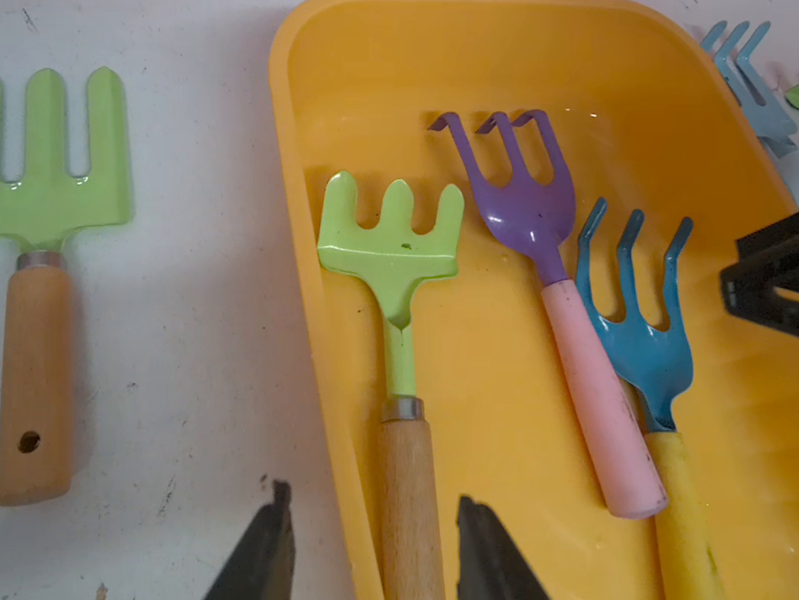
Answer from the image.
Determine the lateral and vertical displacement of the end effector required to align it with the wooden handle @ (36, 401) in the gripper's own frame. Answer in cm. Go 11.9 centimeters to the left and 4.1 centimeters down.
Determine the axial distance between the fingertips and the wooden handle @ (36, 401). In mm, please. Around 76 millimeters to go.
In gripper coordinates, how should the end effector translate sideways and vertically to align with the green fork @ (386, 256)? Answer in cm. The sideways and vertical offset from the gripper's axis to the green fork @ (386, 256) is 0.8 centimeters to the right and 3.1 centimeters down.
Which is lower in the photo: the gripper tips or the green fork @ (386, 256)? The gripper tips are lower in the photo.
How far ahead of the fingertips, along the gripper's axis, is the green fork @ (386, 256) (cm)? Around 16.0 centimeters forward.
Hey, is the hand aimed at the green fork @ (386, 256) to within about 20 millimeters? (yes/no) no
